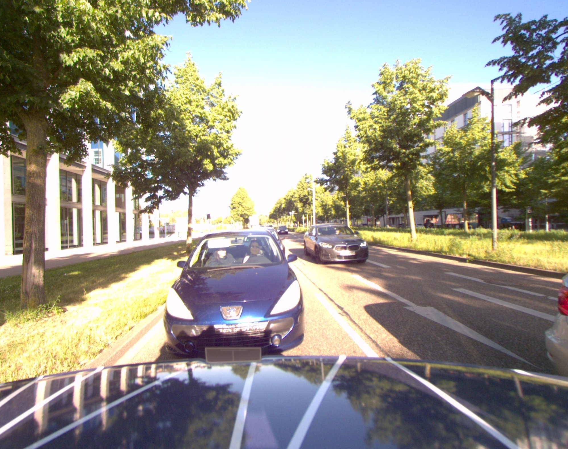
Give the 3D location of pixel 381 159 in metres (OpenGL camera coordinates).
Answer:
(5.58, 3.78, -15.94)

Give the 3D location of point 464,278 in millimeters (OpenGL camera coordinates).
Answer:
(4955, -1516, -7840)

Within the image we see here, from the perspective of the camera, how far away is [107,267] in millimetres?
9838

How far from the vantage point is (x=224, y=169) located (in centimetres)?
1430

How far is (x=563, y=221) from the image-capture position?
48.1 m

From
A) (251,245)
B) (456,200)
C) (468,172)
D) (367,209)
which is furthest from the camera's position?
(367,209)

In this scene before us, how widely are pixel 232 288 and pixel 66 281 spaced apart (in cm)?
747

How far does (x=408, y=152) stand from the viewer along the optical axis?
14359mm

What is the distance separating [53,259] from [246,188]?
4198 centimetres

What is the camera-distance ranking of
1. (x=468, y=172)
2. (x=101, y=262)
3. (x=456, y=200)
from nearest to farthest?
(x=101, y=262)
(x=468, y=172)
(x=456, y=200)

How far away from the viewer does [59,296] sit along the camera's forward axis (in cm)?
581

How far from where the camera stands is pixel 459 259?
10426 millimetres

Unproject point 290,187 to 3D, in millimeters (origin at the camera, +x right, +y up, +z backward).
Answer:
(1050, 9174, -65173)

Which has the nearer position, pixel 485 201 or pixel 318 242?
pixel 318 242

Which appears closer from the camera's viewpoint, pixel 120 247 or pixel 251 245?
pixel 251 245

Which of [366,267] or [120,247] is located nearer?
[366,267]

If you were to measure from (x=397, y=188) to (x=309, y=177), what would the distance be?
1388 centimetres

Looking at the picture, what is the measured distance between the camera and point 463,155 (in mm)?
24921

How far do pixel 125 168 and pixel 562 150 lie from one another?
25.9 m

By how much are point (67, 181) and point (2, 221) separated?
8.79m

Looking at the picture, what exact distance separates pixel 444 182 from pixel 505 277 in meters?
21.8

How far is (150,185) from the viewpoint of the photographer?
480 inches

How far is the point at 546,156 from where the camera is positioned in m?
28.3
